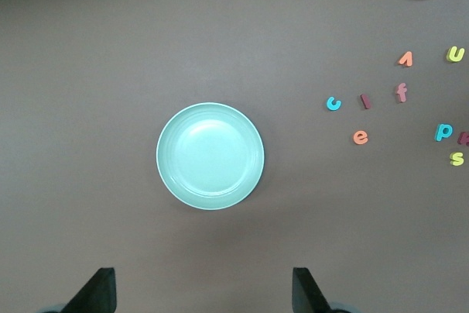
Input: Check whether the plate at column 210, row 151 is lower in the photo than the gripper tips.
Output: No
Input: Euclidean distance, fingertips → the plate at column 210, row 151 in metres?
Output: Roughly 0.410 m
